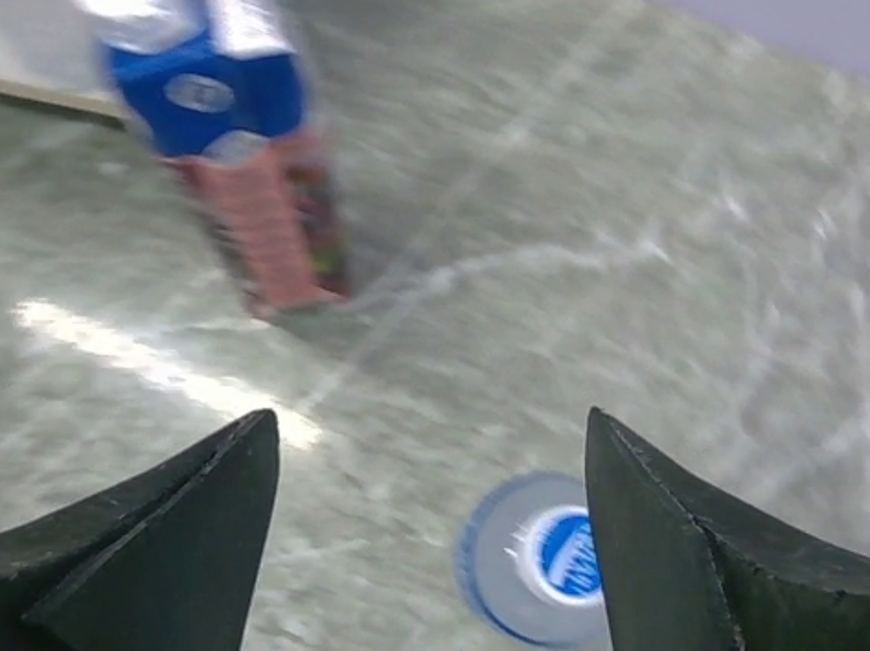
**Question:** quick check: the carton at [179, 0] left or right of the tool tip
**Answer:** left

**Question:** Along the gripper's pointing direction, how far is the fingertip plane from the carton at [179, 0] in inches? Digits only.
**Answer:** 6.3

